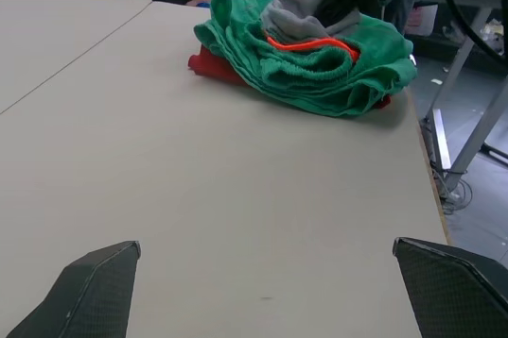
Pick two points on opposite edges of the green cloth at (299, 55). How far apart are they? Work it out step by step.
Real span: about 22.8 cm
Opposite edges: (195, 33), (410, 80)
Span in the image = sqrt((410 - 195)^2 + (80 - 33)^2) = 220 px
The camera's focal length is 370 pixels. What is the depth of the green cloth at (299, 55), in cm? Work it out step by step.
Distance = focal length * real span / span in the image = 370 * 22.8 / 220 = 38.3 cm
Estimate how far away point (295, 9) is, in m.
0.430
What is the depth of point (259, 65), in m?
0.387
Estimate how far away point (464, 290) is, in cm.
7.2
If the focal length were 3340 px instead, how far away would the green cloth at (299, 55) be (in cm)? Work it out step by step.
Distance = focal length * real span / span in the image = 3340 * 22.8 / 220 = 346.1 cm
